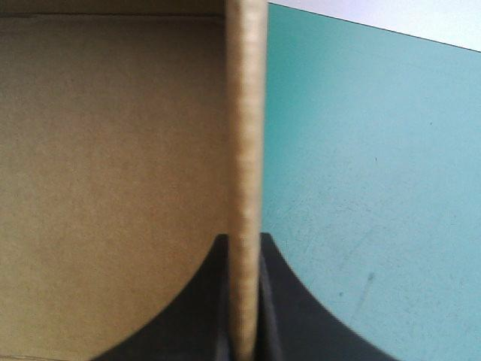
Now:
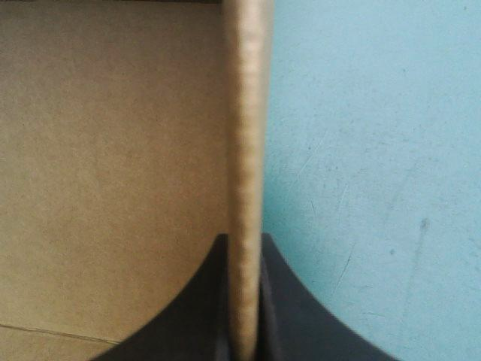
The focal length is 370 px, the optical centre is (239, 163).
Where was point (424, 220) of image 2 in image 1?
[371, 274]
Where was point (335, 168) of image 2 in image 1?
[310, 219]
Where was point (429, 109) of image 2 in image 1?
[390, 190]
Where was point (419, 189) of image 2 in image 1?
[372, 249]
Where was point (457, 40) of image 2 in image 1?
[421, 145]
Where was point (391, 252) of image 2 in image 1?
[341, 294]
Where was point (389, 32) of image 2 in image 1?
[370, 130]
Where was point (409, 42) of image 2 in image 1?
[384, 140]
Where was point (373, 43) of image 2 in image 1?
[357, 135]
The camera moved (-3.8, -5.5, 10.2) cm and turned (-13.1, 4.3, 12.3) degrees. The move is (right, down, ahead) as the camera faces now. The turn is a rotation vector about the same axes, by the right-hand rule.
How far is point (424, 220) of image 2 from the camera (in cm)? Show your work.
Match in image 1: (371, 274)
Lens distortion: small
Without the rotation = (371, 274) rotated by (13.1, -4.3, -12.3) degrees = (347, 160)
Shift in x = 347 - 424 = -77 px
Pixels from centre = 347 - 239 = 108 px
Depth = (focal length * move right - pixels from centre * move ahead) / shift = (370 * (-3.8) - 108 * 10.2) / (-77) = (-1406 - 1101.6) / (-77) = -2507.6 / (-77) = 32.6 cm
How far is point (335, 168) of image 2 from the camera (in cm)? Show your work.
Match in image 1: (310, 219)
Lens distortion: small
Without the rotation = (310, 219) rotated by (13.1, -4.3, -12.3) degrees = (283, 121)
Shift in x = 283 - 335 = -52 px
Pixels from centre = 283 - 239 = 44 px
Depth = (focal length * move right - pixels from centre * move ahead) / shift = (370 * (-3.8) - 44 * 10.2) / (-52) = (-1406 - 448.8) / (-52) = -1854.8 / (-52) = 35.7 cm
